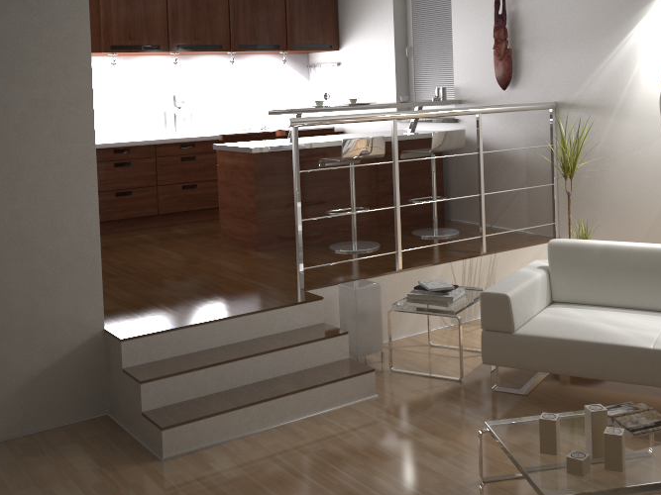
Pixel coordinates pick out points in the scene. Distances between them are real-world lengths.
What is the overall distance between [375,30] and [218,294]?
3846 mm

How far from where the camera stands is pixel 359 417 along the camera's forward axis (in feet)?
15.1

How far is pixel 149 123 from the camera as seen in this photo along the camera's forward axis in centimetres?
848

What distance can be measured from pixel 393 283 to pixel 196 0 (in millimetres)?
3664

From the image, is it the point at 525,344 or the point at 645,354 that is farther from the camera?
the point at 525,344

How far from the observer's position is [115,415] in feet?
15.7

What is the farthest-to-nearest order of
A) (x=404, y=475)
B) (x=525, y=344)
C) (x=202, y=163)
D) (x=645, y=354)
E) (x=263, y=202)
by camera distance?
(x=202, y=163)
(x=263, y=202)
(x=525, y=344)
(x=645, y=354)
(x=404, y=475)

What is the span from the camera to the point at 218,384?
463 centimetres

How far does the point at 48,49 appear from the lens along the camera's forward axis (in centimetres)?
439

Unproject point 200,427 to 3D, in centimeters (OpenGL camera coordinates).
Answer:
(-61, -83, -432)

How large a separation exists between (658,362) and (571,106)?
8.73 feet

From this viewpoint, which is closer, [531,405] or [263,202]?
[531,405]

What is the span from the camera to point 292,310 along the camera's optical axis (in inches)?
201

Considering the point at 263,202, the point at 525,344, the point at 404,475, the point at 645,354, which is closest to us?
the point at 404,475

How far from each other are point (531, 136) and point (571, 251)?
76.2 inches

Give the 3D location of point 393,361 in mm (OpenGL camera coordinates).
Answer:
(389, -682, -5420)

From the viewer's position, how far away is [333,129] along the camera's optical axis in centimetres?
895

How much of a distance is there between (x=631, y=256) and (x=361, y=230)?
2762 mm

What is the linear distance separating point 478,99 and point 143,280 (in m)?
3.12

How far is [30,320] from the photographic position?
457 centimetres

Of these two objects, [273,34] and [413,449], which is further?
[273,34]

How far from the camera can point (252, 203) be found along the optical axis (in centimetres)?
665

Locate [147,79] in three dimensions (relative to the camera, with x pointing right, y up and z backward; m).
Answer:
(-1.78, 1.63, -8.39)
